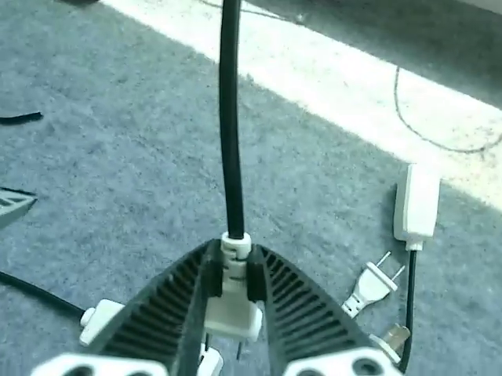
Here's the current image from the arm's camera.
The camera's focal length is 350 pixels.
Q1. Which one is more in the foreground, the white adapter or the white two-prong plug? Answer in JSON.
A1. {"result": "white two-prong plug"}

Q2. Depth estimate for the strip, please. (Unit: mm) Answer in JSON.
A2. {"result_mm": 206}

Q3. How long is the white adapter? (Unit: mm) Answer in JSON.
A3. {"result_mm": 57}

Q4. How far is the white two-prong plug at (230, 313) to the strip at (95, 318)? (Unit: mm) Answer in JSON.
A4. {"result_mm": 120}

